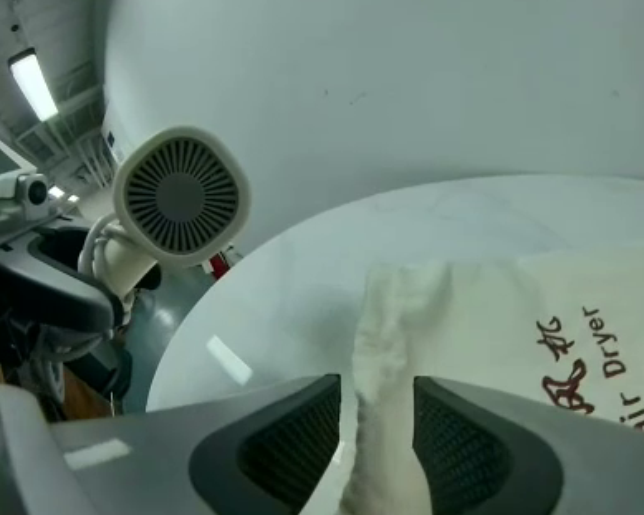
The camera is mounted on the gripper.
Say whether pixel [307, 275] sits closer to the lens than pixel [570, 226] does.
Nope.
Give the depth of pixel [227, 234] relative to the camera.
144 mm.
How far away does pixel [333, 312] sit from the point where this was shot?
267 mm.
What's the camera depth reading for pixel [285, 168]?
729 mm.
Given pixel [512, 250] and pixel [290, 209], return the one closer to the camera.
Pixel [512, 250].
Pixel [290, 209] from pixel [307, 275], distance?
545 mm.
